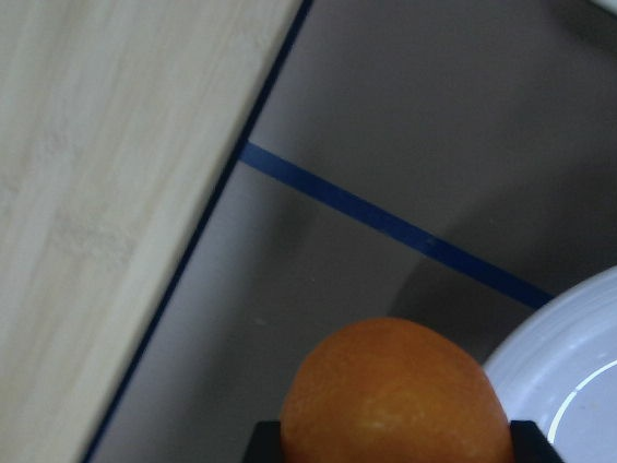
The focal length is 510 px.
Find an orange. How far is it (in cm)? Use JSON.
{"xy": [396, 430], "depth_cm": 12.7}
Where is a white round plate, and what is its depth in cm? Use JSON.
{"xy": [601, 368], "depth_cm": 23.7}
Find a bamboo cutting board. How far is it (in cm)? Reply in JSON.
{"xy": [127, 95], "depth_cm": 21.6}
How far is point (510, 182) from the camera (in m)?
0.228
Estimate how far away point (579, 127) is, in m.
0.220
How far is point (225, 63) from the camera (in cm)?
21.2
